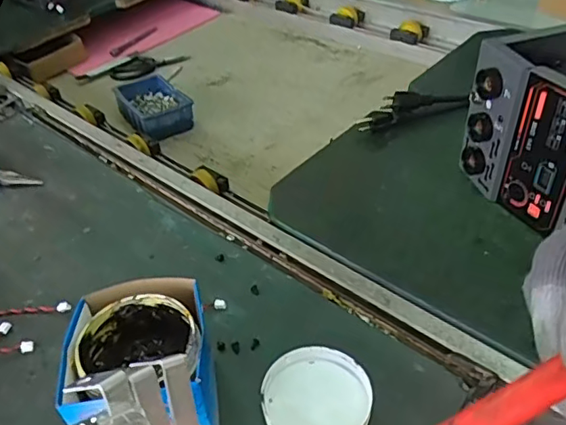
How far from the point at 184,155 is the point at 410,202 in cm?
38.3

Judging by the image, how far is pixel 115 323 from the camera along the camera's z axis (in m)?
0.412

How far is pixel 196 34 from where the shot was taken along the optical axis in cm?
110.3

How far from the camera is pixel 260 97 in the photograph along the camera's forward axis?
3.311ft

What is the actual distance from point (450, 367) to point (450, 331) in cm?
3.5

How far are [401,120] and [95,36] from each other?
0.841 meters

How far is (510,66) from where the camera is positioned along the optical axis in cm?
50.6

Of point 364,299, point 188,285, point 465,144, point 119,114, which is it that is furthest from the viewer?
point 119,114

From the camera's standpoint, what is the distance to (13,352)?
0.492m

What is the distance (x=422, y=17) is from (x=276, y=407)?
827 millimetres

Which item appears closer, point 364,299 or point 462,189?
point 364,299

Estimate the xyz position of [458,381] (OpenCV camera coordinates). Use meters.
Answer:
(0.142, 0.137, 0.443)

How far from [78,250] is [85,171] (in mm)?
158

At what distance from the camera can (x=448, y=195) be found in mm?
610

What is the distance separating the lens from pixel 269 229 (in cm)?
59.4

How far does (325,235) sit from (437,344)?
0.160 m

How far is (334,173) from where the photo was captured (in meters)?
0.628

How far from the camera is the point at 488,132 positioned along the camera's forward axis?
1.846ft

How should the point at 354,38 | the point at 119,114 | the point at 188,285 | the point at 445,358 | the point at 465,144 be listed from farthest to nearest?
the point at 354,38, the point at 119,114, the point at 465,144, the point at 445,358, the point at 188,285

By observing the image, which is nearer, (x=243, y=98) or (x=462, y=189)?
(x=462, y=189)

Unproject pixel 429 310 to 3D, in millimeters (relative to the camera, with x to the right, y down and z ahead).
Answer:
(133, 90, 497)

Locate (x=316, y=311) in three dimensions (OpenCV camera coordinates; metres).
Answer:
(0.032, 0.093, 0.510)

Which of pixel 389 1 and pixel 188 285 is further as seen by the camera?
pixel 389 1
